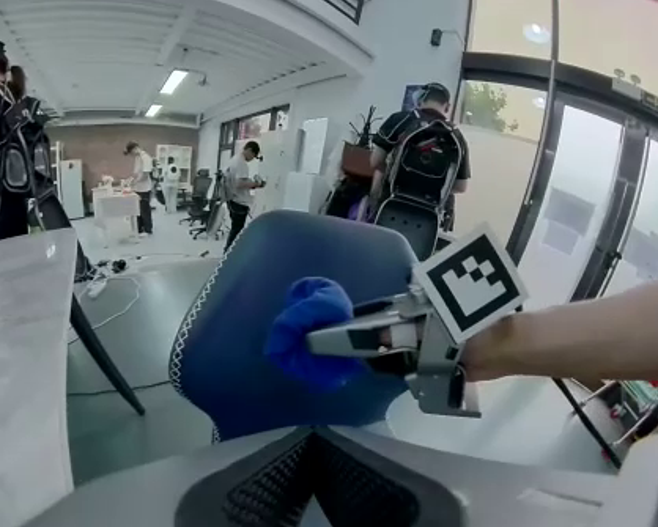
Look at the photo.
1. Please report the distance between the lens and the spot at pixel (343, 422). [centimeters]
39.8 cm
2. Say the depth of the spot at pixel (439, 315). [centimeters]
16.3 cm
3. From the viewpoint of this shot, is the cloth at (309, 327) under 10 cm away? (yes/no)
No
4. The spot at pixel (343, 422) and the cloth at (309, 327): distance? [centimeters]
31.3 cm
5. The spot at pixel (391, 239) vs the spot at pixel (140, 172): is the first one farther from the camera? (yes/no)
No
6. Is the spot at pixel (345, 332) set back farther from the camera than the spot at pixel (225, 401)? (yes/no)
No
